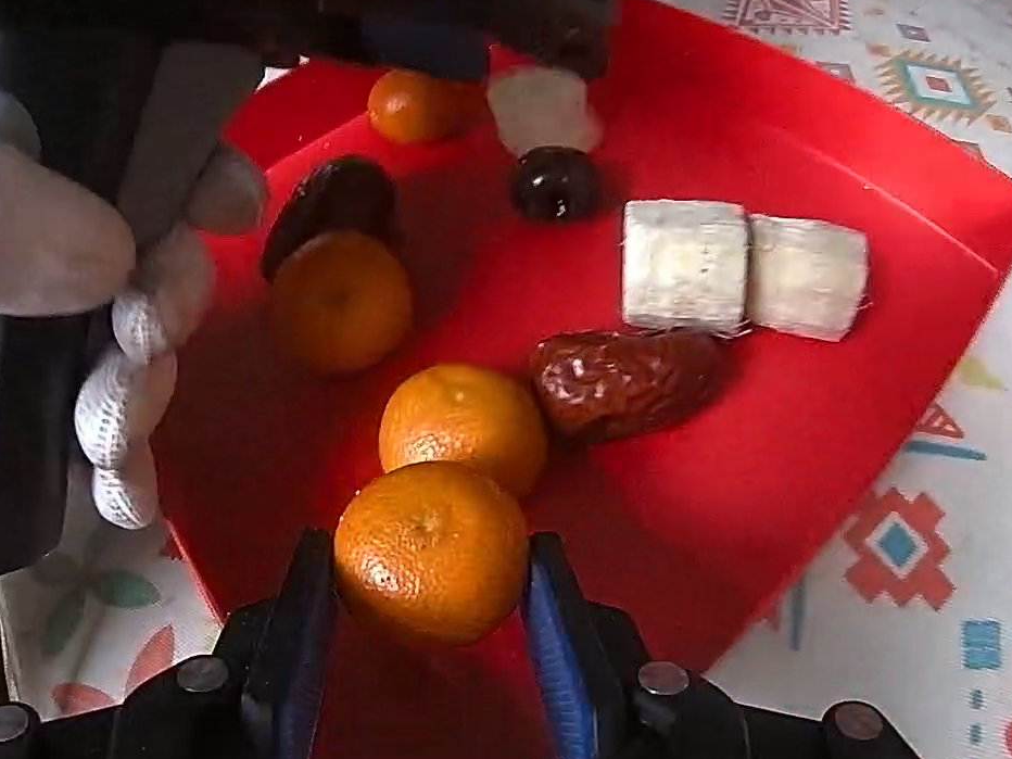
### Getting the orange at (428, 545) to the red-brown date at (596, 383) means moving it which way on screen, right or left?
Right

### Is the width of the dark maroon round fruit at (554, 182) smaller than 2.5 inches? True or false?
True

### which direction in depth does the orange at (428, 545) travel to get to the dark maroon round fruit at (554, 182): farther from the camera or closer to it?
Farther

### Picture-wise, is the red-brown date at (596, 383) up or down from the dark maroon round fruit at (554, 182)?
Down

### width of the orange at (428, 545) more than 0.57 inches? True or false?
True

### Can you confirm whether the red-brown date at (596, 383) is wider than 2.1 inches? True or false?
False

